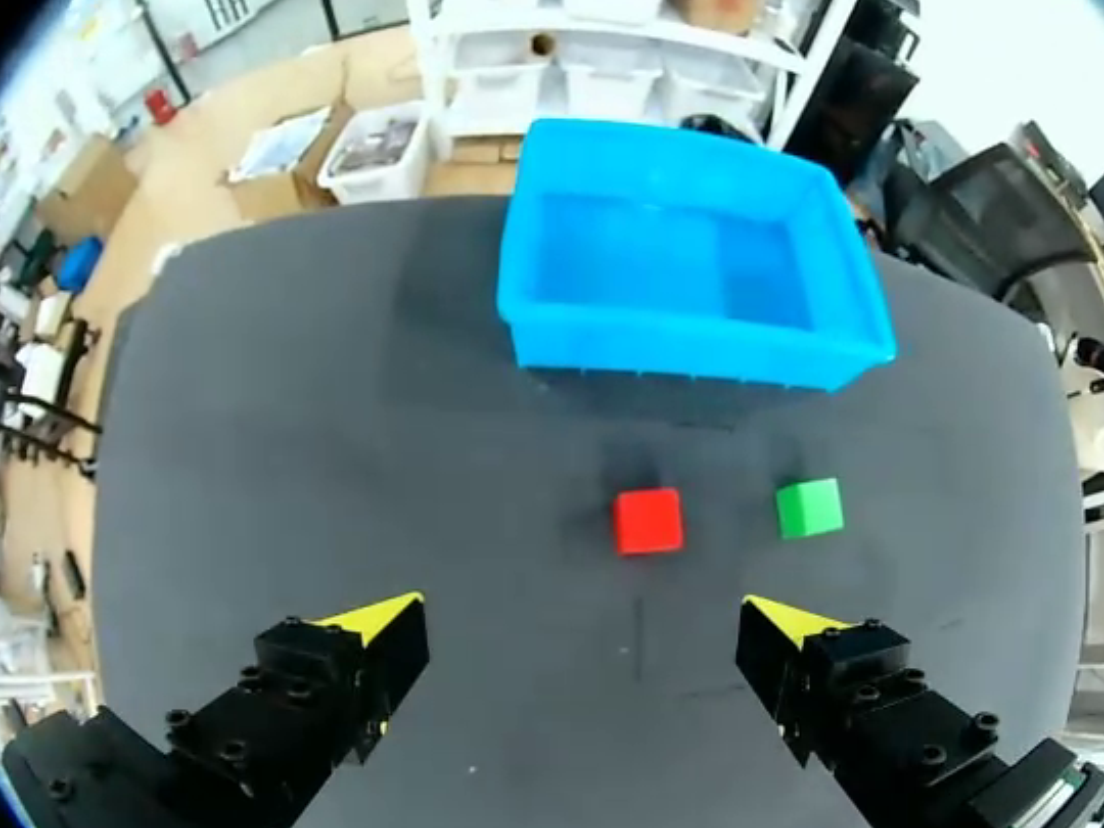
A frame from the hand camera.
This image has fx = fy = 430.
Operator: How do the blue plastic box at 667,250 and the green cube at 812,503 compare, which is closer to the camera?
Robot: It looks like the green cube is nearer.
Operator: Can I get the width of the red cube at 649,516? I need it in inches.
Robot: About 1.3in, judging by the image.
